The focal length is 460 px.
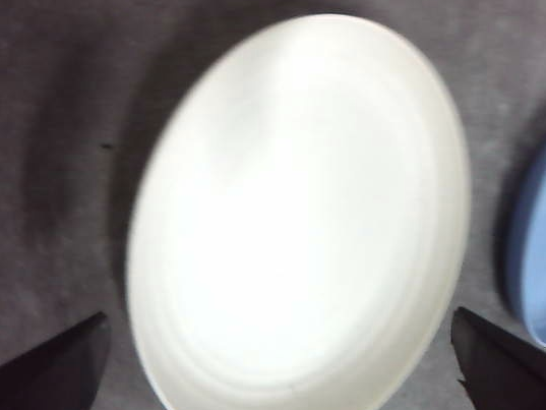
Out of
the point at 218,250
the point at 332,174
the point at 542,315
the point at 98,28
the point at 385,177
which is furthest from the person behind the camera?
the point at 542,315

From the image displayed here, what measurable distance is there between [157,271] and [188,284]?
0.71 inches

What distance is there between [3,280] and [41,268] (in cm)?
1.2

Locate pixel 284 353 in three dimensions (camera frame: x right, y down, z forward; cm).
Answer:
(0.6, 7.9, 24.3)

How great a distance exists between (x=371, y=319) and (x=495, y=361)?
18.4 cm

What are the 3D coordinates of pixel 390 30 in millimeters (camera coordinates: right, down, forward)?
(65, -97, 256)

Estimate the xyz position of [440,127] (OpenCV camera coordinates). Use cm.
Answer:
(10.2, -4.7, 28.1)

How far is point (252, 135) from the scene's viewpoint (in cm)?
21.2

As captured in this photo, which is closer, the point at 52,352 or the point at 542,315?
the point at 52,352

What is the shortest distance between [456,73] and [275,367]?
21.1 centimetres

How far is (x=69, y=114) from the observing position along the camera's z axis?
0.170 metres

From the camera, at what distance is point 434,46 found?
0.915ft

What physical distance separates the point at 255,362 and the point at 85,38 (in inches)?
6.37

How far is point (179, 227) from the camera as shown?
0.197m

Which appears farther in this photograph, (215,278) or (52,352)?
(215,278)

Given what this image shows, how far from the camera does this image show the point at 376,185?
267mm

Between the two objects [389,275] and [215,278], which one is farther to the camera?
[389,275]

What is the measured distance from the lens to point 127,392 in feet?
0.649

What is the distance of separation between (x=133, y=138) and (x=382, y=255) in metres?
0.165

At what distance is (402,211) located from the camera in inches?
11.16

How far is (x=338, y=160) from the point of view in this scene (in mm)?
247

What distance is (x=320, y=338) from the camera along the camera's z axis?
0.259 metres

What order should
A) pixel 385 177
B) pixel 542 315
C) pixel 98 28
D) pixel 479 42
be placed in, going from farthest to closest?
1. pixel 542 315
2. pixel 479 42
3. pixel 385 177
4. pixel 98 28
